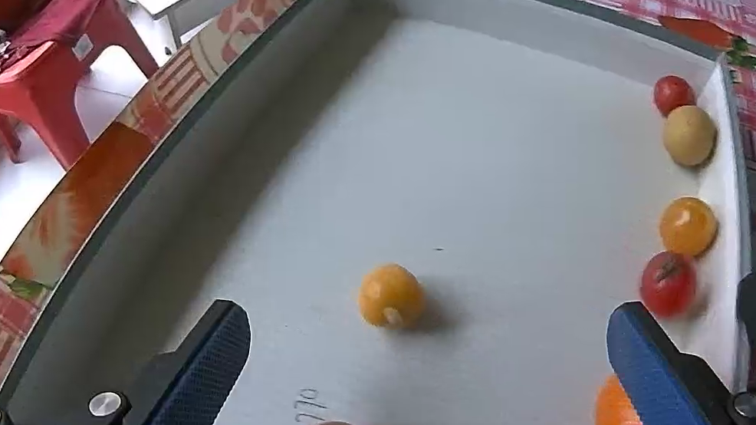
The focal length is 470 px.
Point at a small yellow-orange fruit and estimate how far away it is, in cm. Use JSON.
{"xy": [390, 296], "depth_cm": 13.8}
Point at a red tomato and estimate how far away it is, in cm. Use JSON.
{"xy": [673, 93], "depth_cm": 20.3}
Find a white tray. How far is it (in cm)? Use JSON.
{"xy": [499, 123], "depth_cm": 20.7}
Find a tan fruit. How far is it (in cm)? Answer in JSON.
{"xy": [690, 134], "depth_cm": 18.2}
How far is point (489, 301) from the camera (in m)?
0.156
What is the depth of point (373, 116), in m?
0.208
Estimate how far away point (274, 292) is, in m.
0.155
